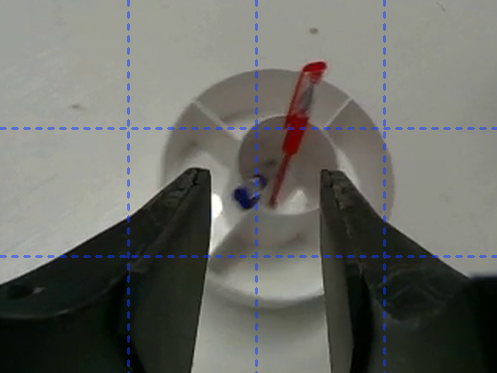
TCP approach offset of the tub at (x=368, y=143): 6 inches
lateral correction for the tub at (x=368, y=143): right
